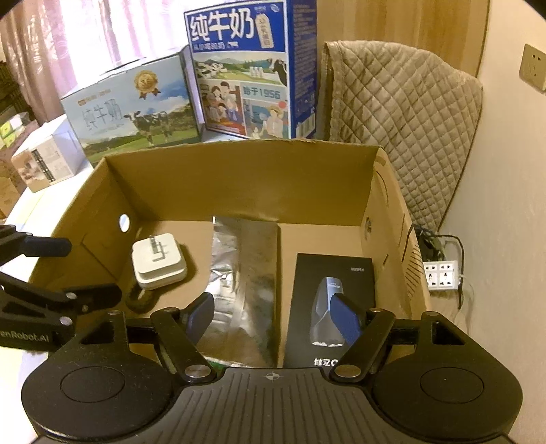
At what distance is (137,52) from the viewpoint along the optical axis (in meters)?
0.961

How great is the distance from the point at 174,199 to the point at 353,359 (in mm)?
309

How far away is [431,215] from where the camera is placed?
2.138 ft

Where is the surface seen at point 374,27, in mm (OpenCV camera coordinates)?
(208, -422, 355)

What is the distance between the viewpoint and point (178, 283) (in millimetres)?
295

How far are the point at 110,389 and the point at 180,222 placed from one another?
0.329 meters

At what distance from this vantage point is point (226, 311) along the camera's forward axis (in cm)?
22.3

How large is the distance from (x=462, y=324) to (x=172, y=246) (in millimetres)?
709

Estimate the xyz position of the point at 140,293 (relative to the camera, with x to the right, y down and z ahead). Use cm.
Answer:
(-16.6, 7.2, 28.8)

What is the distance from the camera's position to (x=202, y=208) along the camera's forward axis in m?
0.330

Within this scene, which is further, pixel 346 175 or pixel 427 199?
pixel 427 199

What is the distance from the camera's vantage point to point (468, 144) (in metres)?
0.476

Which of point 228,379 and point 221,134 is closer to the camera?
point 228,379

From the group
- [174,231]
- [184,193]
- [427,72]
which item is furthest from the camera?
[427,72]

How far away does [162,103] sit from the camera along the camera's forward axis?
396mm

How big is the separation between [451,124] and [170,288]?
65.5 cm

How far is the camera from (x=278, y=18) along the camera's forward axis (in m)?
0.261

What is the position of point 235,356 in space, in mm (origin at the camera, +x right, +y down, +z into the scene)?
(-33, 107, 211)

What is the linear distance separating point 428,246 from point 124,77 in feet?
2.809

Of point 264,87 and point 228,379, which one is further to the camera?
point 264,87

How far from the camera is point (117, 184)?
0.964 ft

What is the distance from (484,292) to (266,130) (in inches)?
25.11

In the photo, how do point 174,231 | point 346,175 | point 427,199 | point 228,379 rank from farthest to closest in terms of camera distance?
1. point 427,199
2. point 174,231
3. point 346,175
4. point 228,379
